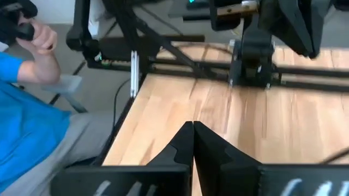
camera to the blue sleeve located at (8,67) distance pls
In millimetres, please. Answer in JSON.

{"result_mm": 709}

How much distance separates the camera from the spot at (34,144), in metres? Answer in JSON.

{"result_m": 0.713}

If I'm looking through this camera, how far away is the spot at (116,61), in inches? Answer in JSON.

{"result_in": 28.9}

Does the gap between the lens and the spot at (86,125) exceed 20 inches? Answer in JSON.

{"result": true}

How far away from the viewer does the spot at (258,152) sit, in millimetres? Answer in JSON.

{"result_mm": 437}

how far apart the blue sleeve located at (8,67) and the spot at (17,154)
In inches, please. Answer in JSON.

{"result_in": 13.8}

